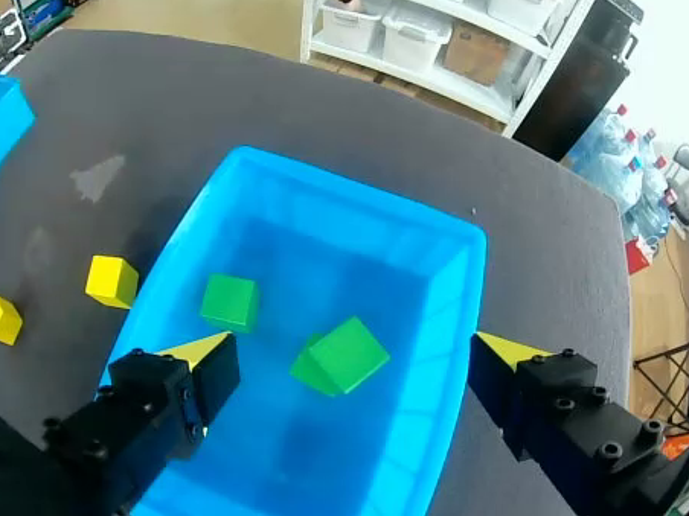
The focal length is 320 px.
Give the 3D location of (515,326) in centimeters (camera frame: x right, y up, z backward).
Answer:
(14.0, -6.0, -23.7)

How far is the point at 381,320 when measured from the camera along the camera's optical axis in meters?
0.223

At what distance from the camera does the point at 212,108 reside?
29.8 cm

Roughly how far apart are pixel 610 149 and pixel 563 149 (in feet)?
1.099

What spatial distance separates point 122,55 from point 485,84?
148.2 centimetres

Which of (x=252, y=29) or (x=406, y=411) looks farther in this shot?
(x=252, y=29)

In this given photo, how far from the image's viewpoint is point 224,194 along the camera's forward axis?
0.193 m

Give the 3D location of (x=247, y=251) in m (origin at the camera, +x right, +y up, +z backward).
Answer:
(-0.072, 0.004, -0.232)

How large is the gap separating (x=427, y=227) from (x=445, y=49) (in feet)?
4.897

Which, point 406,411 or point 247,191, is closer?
point 406,411

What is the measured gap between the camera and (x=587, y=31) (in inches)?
29.46

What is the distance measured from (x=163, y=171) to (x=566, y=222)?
412 mm

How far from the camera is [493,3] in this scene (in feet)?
2.725

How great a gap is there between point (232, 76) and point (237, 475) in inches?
15.49

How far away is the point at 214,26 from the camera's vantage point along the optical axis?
5.035 ft

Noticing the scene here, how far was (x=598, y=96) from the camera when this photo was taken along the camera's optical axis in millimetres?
935

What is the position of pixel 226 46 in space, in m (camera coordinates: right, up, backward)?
(-0.169, 0.284, -0.351)

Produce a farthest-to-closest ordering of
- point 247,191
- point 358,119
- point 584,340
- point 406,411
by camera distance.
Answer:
point 358,119
point 584,340
point 247,191
point 406,411

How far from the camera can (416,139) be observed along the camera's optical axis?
0.305 meters

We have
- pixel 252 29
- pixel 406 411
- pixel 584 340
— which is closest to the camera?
pixel 406 411

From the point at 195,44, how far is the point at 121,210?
0.284m

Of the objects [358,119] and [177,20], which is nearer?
[358,119]

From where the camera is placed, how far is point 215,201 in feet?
0.608
